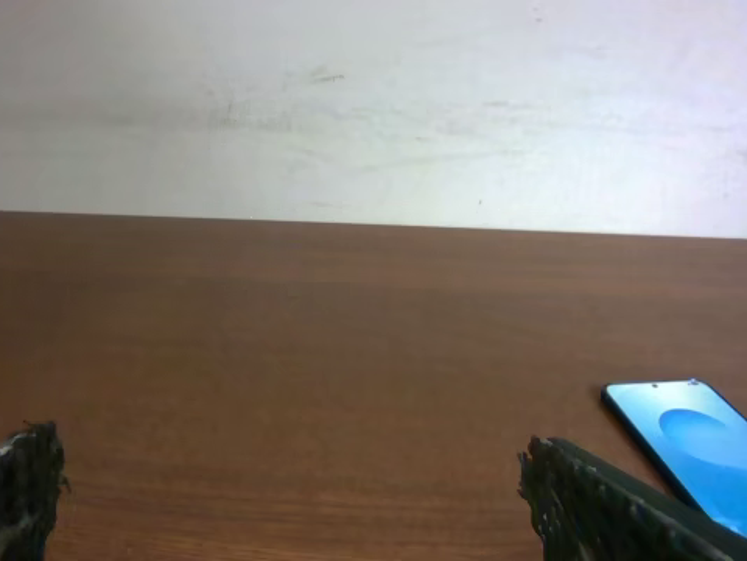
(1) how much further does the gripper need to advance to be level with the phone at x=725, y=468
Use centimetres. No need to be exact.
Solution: Approx. 15cm
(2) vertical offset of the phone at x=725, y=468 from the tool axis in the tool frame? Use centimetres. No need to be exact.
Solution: Down: 15cm
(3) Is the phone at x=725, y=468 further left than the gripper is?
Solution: No
